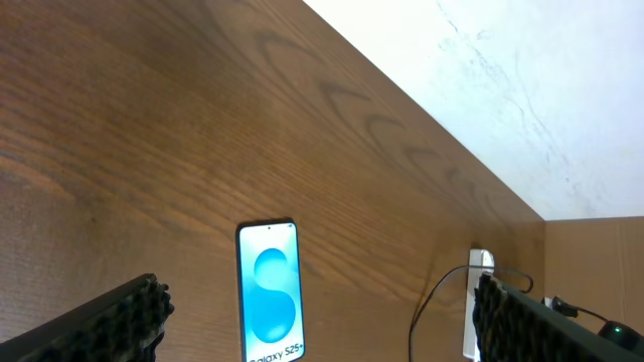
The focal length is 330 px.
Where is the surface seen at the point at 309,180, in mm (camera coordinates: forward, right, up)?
(423, -20, 1)

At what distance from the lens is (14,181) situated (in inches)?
9.59

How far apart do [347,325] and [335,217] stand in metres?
0.14

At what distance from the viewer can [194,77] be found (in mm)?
342

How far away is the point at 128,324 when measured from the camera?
0.08 m

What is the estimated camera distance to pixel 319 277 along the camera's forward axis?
41.5 centimetres

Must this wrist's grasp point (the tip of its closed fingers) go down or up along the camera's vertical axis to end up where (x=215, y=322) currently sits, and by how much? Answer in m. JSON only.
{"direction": "down", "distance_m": 0.107}

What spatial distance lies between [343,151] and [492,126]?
338 millimetres

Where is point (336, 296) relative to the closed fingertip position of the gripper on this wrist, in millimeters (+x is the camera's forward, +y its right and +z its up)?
(334, 17, -117)

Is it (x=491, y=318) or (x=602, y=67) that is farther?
(x=602, y=67)

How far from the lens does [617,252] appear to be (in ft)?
2.73

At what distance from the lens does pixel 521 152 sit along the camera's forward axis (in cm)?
68.1

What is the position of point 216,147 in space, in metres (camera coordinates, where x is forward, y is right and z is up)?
(0.349, -0.115, 0.037)

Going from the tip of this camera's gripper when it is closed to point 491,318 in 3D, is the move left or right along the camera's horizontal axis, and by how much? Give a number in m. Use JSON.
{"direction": "right", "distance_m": 0.048}

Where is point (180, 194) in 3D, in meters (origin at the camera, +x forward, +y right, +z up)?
(0.319, -0.141, -0.013)

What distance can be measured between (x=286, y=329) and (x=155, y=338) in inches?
11.58

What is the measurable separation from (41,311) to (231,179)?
187 mm

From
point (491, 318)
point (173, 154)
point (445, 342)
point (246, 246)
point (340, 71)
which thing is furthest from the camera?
point (445, 342)

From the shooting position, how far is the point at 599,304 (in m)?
0.82

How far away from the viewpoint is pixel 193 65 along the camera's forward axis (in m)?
0.34

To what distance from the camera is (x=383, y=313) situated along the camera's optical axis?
1.579 ft

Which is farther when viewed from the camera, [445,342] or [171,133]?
[445,342]

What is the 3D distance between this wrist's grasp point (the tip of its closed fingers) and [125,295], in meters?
0.05

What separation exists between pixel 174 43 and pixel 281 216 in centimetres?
21.7

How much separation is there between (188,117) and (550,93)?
53.5 centimetres

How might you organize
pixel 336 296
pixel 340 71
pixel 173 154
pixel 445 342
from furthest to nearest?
pixel 445 342 → pixel 340 71 → pixel 336 296 → pixel 173 154

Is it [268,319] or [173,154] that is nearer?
[173,154]
